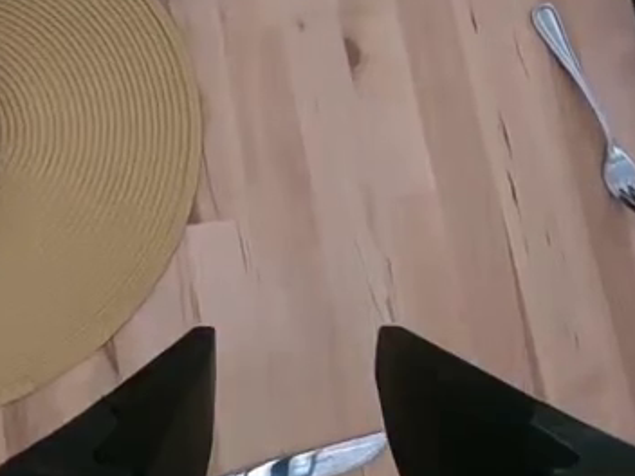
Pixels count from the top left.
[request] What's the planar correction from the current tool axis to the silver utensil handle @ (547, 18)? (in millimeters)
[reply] 219 millimeters to the right; 65 millimeters up
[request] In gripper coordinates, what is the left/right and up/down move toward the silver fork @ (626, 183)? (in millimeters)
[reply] 265 millimeters to the right; 46 millimeters down
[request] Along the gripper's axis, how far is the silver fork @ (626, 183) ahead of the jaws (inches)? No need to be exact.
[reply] 12 inches
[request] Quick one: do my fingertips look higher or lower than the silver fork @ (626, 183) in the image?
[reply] lower
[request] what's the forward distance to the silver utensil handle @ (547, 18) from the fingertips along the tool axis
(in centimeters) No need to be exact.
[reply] 37 centimeters
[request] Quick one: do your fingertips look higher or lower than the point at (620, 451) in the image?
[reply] higher
